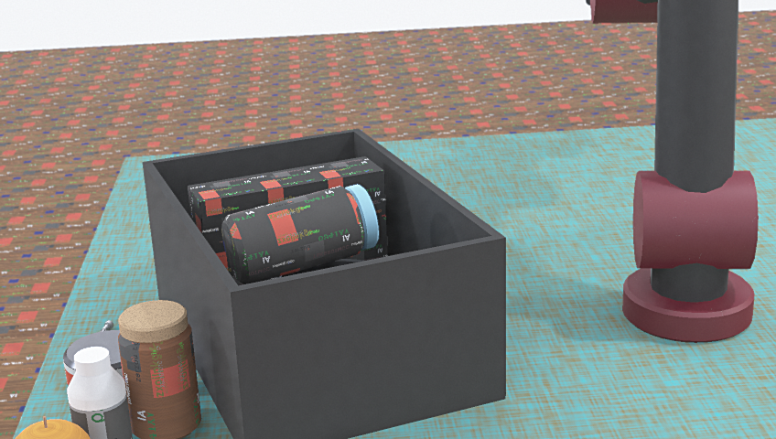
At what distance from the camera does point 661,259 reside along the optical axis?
1.210 metres

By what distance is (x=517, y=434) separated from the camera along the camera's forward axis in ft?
3.505

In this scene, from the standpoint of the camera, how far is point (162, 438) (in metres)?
1.068

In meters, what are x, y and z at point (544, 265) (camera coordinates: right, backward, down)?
(0.191, -1.416, 0.056)

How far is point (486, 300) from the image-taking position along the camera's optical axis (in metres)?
1.080

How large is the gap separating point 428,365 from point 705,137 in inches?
14.77

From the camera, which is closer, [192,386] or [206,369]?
[192,386]

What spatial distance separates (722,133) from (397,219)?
1.178ft

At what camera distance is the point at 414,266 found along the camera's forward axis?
1.038m

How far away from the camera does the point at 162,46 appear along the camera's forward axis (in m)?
5.458

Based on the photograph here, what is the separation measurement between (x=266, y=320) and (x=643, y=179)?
1.465ft

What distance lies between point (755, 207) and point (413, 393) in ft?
1.325

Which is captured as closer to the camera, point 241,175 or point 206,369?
point 206,369

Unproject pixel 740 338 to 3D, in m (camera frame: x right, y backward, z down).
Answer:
(0.371, -1.224, 0.126)

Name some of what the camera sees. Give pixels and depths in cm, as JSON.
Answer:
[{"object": "bottle", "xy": [99, 396], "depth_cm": 101.5}]

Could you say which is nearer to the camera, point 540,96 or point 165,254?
point 165,254

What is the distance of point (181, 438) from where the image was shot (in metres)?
1.082

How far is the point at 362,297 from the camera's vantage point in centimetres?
102.8
